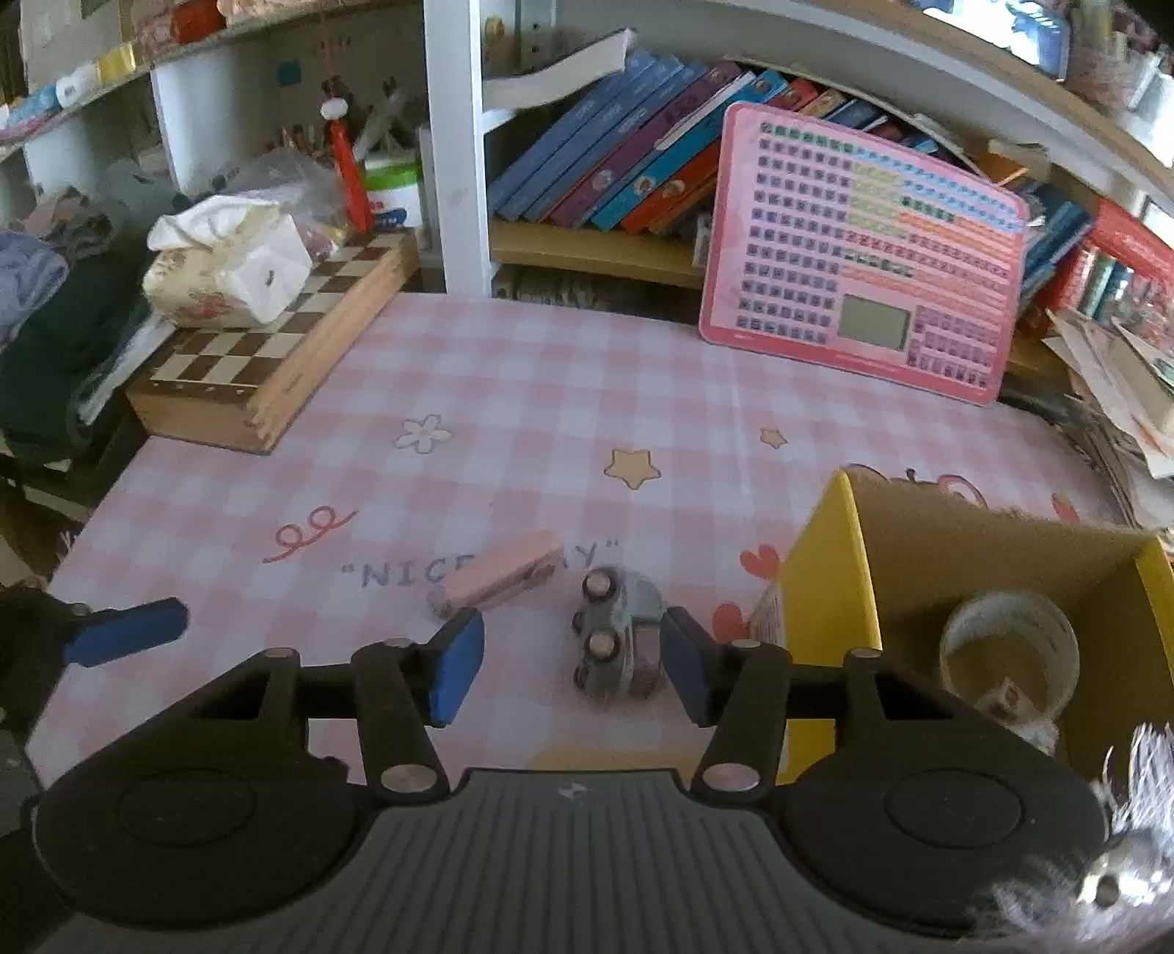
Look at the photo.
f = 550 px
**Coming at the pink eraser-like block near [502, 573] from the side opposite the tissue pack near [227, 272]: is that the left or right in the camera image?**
right

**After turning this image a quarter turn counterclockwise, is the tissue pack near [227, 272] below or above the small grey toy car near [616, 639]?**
below

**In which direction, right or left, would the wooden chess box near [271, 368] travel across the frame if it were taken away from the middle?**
left

